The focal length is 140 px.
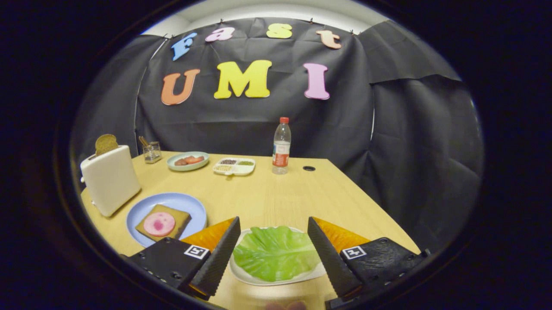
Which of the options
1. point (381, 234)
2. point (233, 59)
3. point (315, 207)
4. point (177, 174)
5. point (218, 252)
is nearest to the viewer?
point (218, 252)

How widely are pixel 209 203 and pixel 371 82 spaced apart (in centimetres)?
113.7

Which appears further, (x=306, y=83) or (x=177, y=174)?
(x=306, y=83)

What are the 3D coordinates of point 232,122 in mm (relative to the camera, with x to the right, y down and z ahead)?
(-290, -249, 783)

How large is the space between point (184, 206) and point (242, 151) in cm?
61.9

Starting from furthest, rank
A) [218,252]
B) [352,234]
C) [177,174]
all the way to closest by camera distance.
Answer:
[177,174] → [352,234] → [218,252]

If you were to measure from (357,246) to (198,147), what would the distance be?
0.956 meters

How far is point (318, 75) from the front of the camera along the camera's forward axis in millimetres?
699

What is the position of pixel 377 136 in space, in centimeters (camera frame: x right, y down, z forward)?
(61.6, -15.3, 70.9)

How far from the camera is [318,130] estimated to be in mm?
845

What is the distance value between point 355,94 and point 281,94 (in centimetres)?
48.2

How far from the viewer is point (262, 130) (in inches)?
32.28

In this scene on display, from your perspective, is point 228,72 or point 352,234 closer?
point 352,234

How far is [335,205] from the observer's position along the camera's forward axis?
33.3cm

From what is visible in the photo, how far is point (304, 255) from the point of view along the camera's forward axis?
0.548ft

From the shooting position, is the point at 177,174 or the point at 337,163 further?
the point at 337,163

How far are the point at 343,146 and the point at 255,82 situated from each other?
73.1 cm

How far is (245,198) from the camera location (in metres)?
0.357

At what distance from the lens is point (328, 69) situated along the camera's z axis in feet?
2.228

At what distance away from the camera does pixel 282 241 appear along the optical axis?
0.652 ft

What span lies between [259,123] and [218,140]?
284mm

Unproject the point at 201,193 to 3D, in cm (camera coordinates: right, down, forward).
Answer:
(-23.4, 12.1, 35.2)

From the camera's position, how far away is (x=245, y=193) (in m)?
0.377
